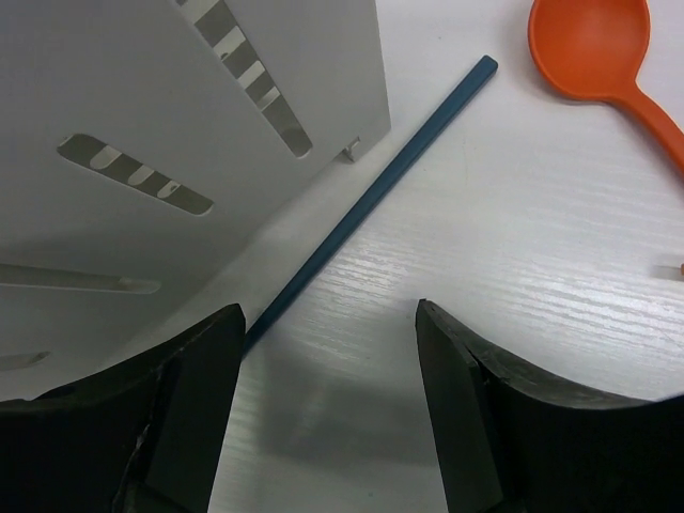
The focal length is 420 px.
side-to-side offset of the orange handle near (633, 100) from fingertips
A rough figure will do. Use a full sentence.
Answer: Seen from the wrist camera, the orange handle near (633, 100) is offset from the fingertips by 10 centimeters to the right.
The orange handle near (633, 100) — depth? A rough figure will do. Use a full sentence.
Answer: The camera is separated from the orange handle near (633, 100) by 14 centimeters.
